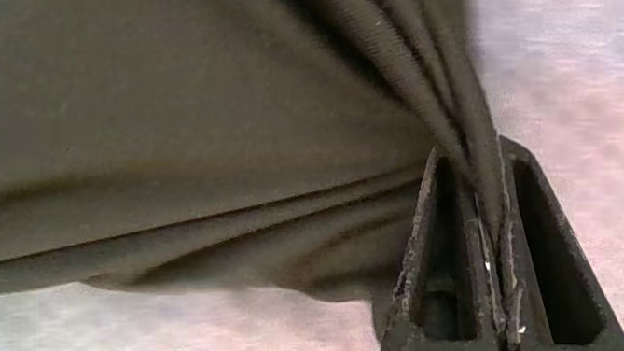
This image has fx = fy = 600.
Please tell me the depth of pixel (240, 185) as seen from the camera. Around 5.2 inches.
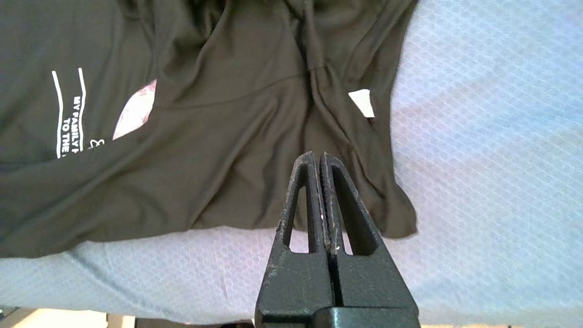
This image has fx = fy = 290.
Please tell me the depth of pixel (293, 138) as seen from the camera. Around 9.9 inches.
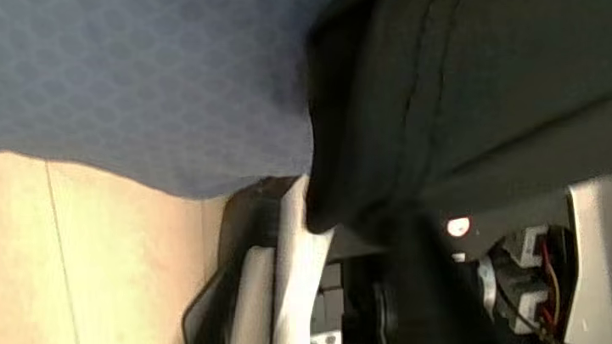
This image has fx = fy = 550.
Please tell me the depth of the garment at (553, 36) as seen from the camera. Around 5.4 inches.
